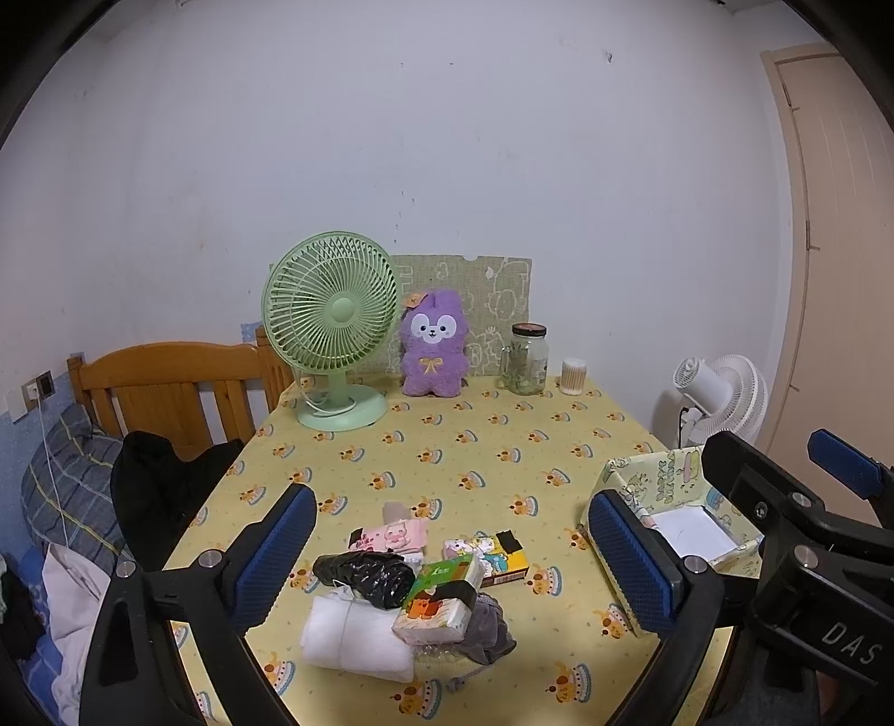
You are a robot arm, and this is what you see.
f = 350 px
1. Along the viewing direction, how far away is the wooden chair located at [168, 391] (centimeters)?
71.0 cm
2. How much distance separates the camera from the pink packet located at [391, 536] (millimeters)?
317 mm
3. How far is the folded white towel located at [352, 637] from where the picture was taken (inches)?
8.1 in
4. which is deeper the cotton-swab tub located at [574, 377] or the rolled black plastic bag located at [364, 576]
the cotton-swab tub
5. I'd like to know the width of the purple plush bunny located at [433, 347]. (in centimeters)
12.8 cm
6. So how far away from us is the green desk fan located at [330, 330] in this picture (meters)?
0.456 m
